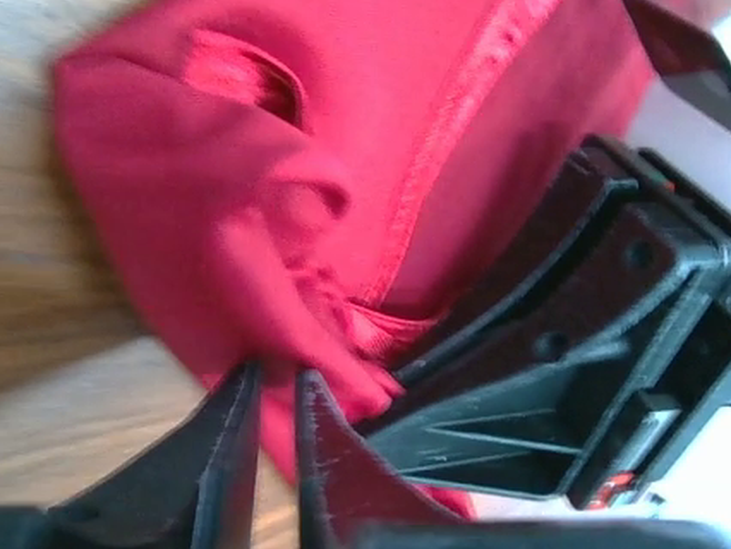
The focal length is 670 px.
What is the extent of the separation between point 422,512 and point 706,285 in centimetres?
12.3

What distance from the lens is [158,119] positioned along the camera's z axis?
0.117 m

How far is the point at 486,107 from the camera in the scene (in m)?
0.203

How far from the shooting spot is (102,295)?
13.8 centimetres

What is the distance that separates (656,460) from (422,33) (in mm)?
141

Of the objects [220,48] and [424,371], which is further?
[424,371]

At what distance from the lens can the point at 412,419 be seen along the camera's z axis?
0.193 metres

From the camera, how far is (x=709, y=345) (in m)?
0.184

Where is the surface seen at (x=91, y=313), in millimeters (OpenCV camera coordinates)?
(-58, 8, 138)

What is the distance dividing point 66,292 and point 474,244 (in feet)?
0.458

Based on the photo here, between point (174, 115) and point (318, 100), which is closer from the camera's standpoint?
point (174, 115)

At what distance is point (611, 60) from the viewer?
0.777 ft

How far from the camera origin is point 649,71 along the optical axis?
0.246 metres

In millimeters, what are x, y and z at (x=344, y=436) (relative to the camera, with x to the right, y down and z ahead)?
(-3, 25, 104)

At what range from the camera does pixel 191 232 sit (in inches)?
4.99

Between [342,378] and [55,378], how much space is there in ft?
0.235

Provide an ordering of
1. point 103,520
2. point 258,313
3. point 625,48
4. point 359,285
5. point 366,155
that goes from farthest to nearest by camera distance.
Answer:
1. point 625,48
2. point 359,285
3. point 366,155
4. point 258,313
5. point 103,520

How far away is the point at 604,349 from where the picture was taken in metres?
0.181

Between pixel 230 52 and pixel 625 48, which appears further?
pixel 625 48

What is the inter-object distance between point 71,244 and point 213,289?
29 mm

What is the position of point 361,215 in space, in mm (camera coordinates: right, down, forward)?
(-1, -16, 177)

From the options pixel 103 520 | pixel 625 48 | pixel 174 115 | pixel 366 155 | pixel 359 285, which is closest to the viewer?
pixel 103 520

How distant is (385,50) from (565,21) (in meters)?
0.084
